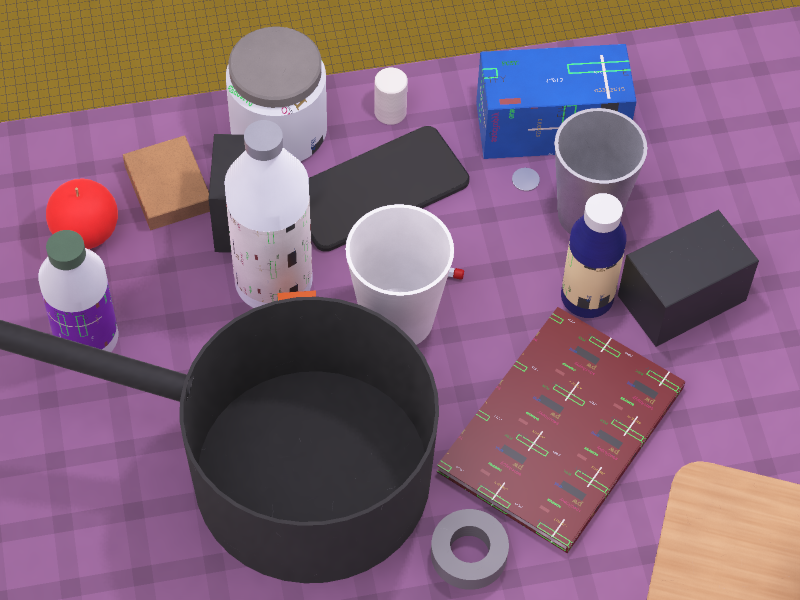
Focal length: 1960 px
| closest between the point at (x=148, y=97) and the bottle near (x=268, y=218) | The bottle near (x=268, y=218). |
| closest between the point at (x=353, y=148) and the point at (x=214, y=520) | The point at (x=214, y=520). |
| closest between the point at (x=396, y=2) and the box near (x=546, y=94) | The box near (x=546, y=94). |
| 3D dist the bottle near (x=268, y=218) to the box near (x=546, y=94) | 0.30 meters. |
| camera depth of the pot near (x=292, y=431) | 1.62 meters. |
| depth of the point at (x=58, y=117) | 1.79 meters. |
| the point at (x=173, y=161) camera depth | 1.74 meters. |
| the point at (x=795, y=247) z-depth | 1.73 meters. |
